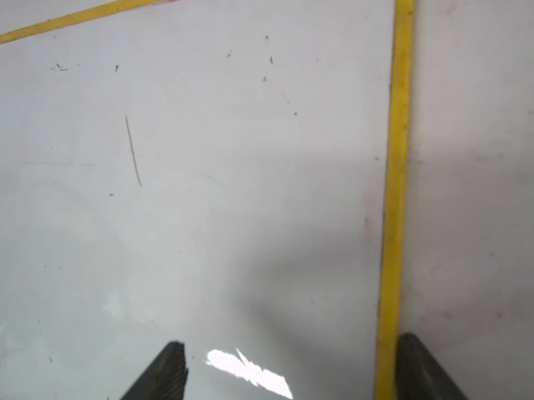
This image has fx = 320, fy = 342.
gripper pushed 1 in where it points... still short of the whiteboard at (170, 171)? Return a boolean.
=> true
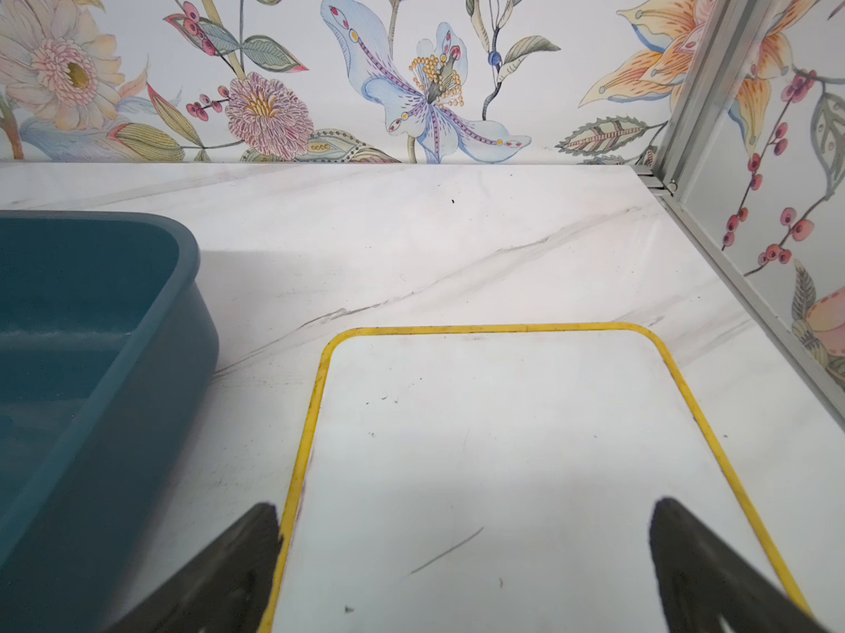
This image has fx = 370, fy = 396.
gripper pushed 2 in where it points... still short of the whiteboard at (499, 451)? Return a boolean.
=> true
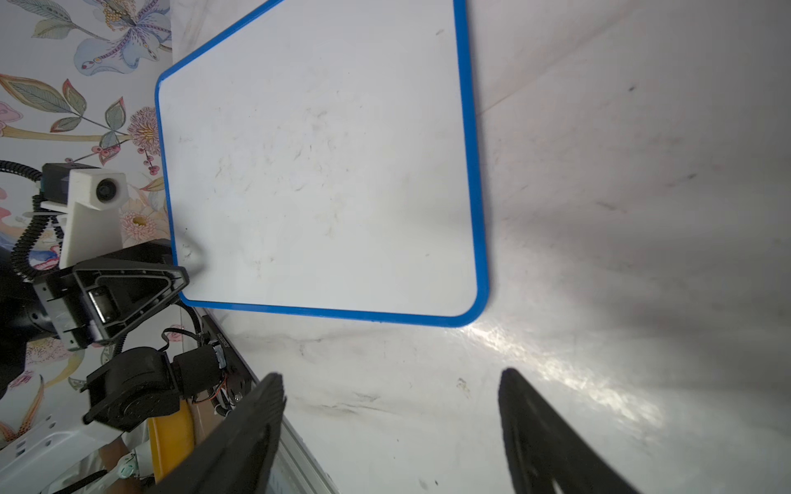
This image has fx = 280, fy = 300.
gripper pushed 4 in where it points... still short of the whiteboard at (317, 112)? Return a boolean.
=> true
